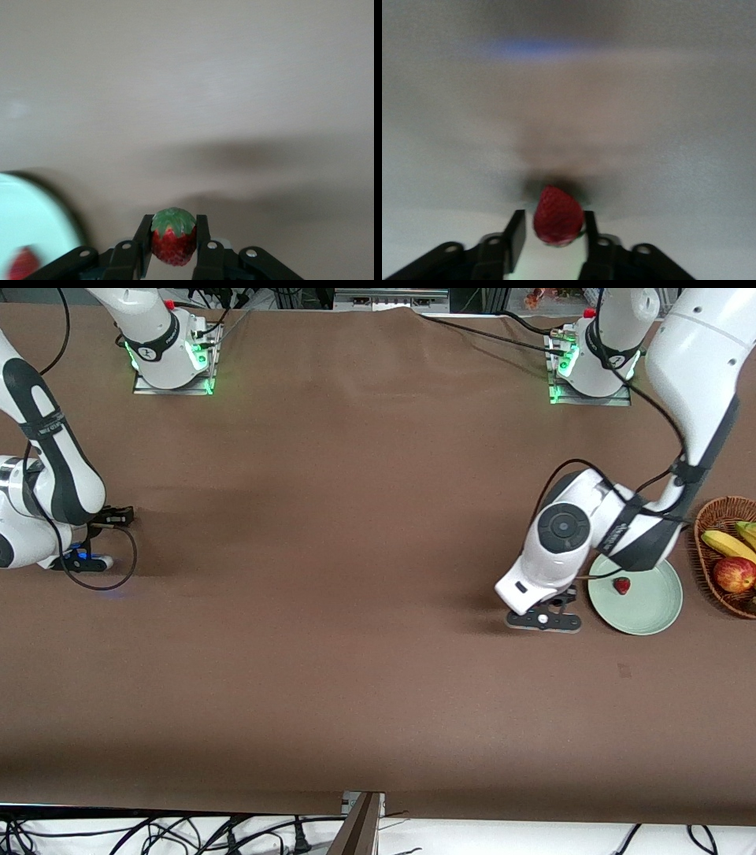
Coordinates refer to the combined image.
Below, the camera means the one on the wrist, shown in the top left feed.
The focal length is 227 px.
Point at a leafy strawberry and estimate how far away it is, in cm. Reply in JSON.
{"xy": [173, 245], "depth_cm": 13.2}
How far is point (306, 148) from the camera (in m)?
0.20
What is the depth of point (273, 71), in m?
0.19
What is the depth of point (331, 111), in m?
0.19
